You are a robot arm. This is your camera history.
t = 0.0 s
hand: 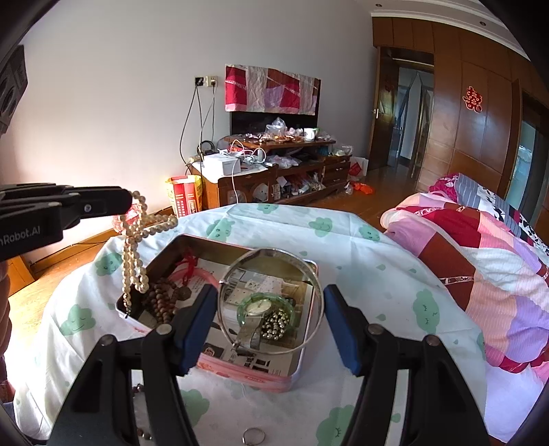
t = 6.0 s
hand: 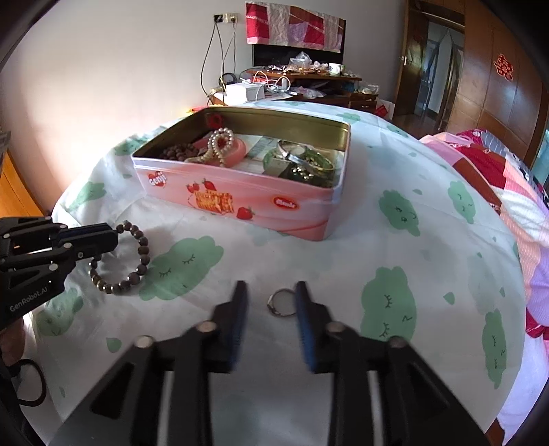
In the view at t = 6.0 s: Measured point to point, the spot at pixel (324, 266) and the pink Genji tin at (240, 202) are 0.08 metres apart.
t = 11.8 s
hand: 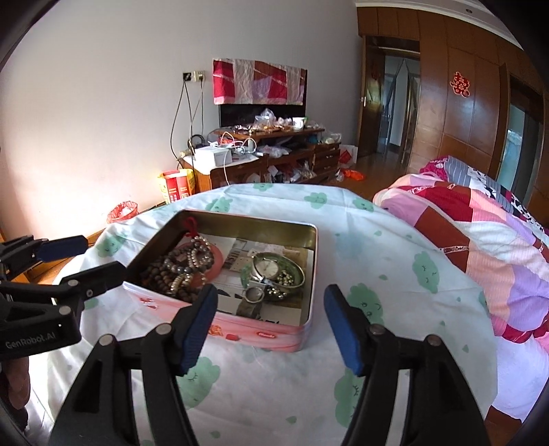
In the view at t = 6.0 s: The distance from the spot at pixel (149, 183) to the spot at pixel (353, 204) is 0.20 metres.
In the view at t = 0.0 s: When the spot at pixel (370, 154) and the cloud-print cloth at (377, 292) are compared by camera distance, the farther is the spot at pixel (370, 154).
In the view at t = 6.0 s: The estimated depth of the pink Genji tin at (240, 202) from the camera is 0.15 metres.
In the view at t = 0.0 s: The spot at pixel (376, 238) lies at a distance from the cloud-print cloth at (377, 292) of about 0.13 metres.
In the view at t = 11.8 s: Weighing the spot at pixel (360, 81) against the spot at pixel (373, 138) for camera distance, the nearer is the spot at pixel (360, 81).
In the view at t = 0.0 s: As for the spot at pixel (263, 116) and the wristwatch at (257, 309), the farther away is the spot at pixel (263, 116).
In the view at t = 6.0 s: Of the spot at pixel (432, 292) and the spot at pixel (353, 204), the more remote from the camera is the spot at pixel (353, 204).
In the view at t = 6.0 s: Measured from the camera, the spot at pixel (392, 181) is 0.21 metres away.
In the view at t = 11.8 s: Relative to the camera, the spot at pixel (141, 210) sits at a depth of 1.39 metres.
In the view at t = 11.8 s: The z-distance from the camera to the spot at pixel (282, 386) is 0.14 metres.
